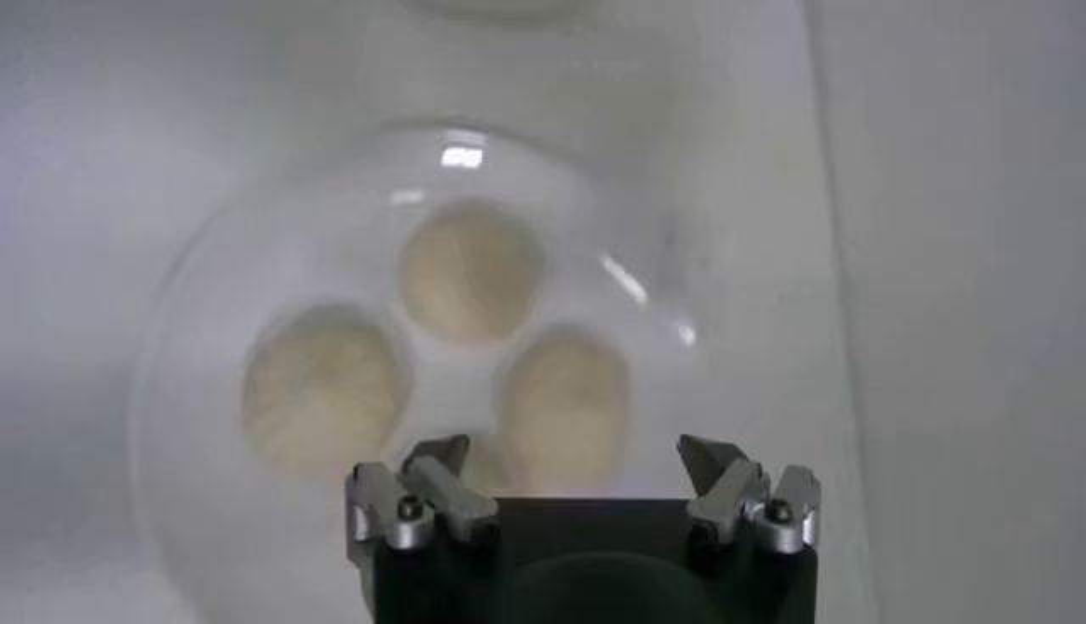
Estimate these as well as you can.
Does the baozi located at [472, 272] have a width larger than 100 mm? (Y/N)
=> N
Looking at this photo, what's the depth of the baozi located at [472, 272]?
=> 328 mm or so.
